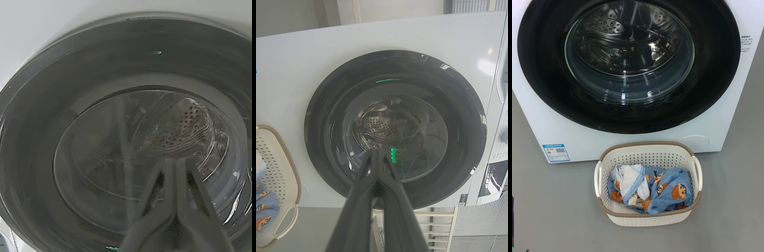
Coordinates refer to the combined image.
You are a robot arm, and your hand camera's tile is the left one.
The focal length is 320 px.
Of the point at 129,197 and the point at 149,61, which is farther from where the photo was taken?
the point at 129,197

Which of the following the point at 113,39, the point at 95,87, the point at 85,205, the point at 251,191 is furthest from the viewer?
the point at 85,205

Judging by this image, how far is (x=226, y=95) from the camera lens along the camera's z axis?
0.41m

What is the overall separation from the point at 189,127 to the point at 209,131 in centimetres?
3.4

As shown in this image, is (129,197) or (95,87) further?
(129,197)

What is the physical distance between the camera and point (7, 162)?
1.477 ft

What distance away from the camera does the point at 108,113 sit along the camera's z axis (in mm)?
477

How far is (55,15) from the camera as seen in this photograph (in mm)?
401

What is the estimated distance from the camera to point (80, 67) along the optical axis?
14.99 inches

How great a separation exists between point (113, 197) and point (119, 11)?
1.034 feet

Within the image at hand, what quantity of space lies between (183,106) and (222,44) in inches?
5.69

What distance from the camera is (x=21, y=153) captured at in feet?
1.48

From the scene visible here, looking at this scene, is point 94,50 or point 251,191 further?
point 251,191

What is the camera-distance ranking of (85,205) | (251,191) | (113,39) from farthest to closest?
(85,205)
(251,191)
(113,39)

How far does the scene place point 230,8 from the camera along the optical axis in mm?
386

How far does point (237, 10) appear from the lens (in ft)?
1.27

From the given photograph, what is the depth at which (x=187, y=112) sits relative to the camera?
497mm

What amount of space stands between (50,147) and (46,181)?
0.213ft

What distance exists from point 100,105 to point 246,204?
11.32 inches

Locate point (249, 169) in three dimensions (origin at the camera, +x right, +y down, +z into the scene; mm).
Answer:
(189, 67, 488)

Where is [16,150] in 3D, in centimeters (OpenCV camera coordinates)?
(-14.3, 3.2, 44.3)

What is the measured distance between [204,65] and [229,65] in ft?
0.10

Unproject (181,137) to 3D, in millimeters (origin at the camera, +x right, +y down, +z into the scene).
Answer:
(88, 18, 525)
